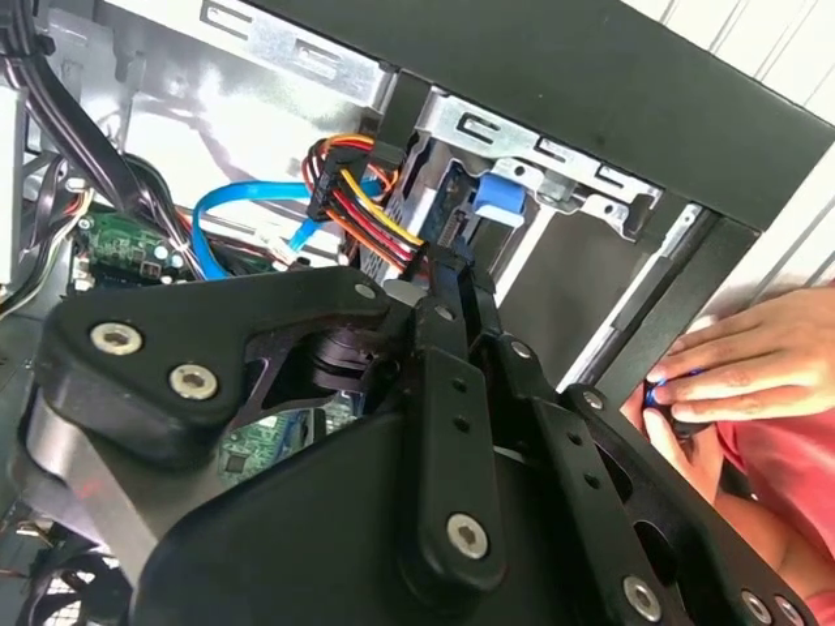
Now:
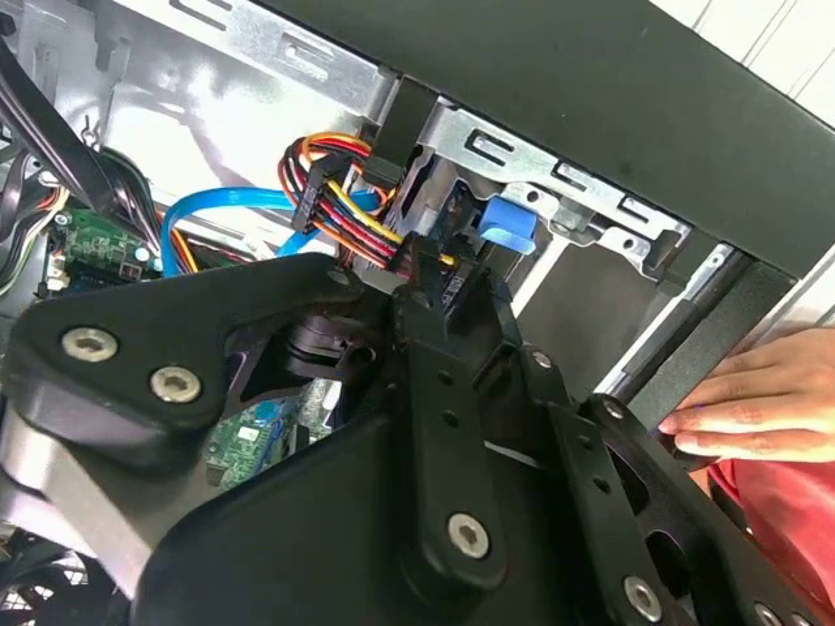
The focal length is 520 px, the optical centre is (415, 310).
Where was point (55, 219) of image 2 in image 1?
[79, 224]
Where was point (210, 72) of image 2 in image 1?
[217, 78]
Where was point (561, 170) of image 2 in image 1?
[543, 145]
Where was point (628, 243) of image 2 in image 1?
[608, 208]
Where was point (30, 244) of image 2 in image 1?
[56, 249]
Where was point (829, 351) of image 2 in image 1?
[816, 311]
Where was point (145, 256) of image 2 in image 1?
[164, 254]
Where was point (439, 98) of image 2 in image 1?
[432, 87]
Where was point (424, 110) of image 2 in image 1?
[420, 98]
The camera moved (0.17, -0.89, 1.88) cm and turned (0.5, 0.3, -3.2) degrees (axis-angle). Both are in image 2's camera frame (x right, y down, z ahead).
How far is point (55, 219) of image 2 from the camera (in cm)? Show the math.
Match in image 1: (79, 224)
Lens distortion: small
With the camera's turn undone = (79, 224) rotated by (-0.5, -0.3, 3.2) degrees = (81, 210)
Shift in x = 81 - 55 = 26 px
Pixels from centre = 81 - 415 = -334 px
Depth = (focal length · move right - pixels from centre · move ahead) / shift = (520 · 0.17 - (-334) · 1.88) / 26 = (88.4 - (-627.92)) / 26 = 716.32 / 26 = 27.6 cm
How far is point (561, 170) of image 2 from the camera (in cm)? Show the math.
Match in image 1: (543, 145)
Lens distortion: small
With the camera's turn undone = (543, 145) rotated by (-0.5, -0.3, 3.2) degrees = (549, 157)
Shift in y = 157 - 170 = -13 px
Pixels from centre = 157 - 310 = -153 px
Depth = (focal length · move down - pixels from centre · move ahead) / shift = (520 · (-0.89) - (-153) · 1.88) / (-13) = (-462.8 - (-287.64)) / (-13) = -175.16 / (-13) = 13.5 cm
